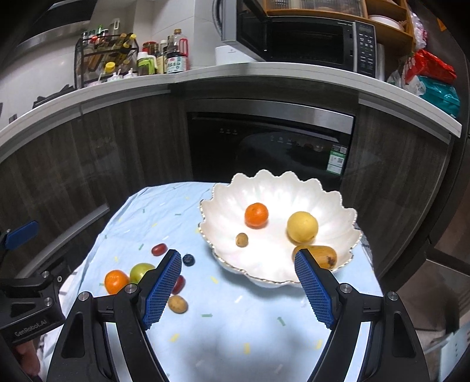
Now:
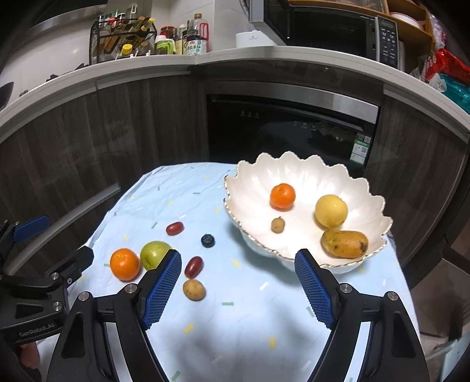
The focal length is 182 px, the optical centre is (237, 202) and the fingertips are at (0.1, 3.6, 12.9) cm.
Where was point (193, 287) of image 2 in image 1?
[176, 302]
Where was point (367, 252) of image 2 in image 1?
[335, 266]
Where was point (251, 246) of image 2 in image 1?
[223, 266]
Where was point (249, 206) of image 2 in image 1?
[224, 226]
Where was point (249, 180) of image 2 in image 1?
[225, 201]
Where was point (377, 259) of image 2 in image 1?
[349, 270]
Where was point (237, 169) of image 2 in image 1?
[213, 192]
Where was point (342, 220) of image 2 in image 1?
[313, 235]
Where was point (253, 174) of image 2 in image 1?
[229, 195]
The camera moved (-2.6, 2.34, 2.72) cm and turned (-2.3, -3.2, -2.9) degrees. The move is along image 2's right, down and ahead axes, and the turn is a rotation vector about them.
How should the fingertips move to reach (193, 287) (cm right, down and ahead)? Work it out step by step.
Match in image 1: (176, 302)
Lens distortion: too large to triangulate
Depth by eye ≈ 19.1 cm
Right of the camera ≈ -5.2 cm
Down from the camera ≈ 9.9 cm
From the fingertips = (right, down, depth) − fingertips = (-5.2, 9.9, 19.1) − (0.1, 3.6, 12.9) = (-5.3, 6.3, 6.2) cm
Between the fingers? no
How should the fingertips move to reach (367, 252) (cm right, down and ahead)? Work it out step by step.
Match in image 1: (335, 266)
Lens distortion: too large to triangulate
Depth by eye ≈ 19.3 cm
Right of the camera ≈ 17.6 cm
Down from the camera ≈ 6.7 cm
From the fingertips = (right, down, depth) − fingertips = (17.6, 6.7, 19.3) − (0.1, 3.6, 12.9) = (17.5, 3.1, 6.4) cm
Between the fingers? no
